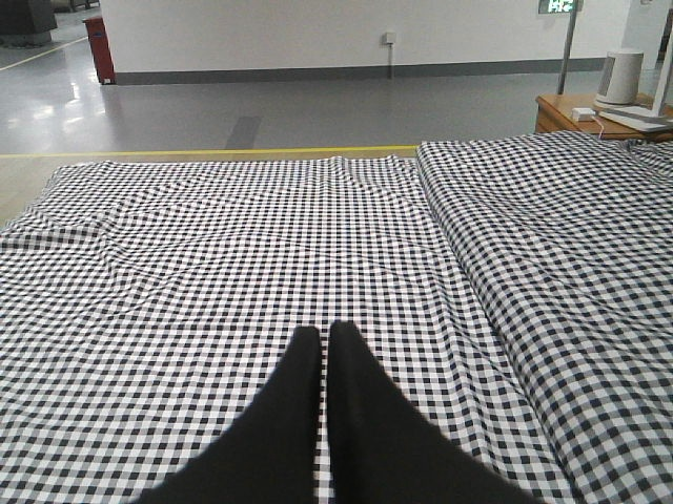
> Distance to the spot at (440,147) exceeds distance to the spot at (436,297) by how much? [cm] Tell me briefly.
Around 48.4 cm, I think.
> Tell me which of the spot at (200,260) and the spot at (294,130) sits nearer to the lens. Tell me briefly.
the spot at (200,260)
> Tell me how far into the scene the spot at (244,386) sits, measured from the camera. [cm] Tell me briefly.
Looks like 71.7 cm.
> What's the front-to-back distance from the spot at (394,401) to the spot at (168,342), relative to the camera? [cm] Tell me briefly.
The gap is 71.7 cm.
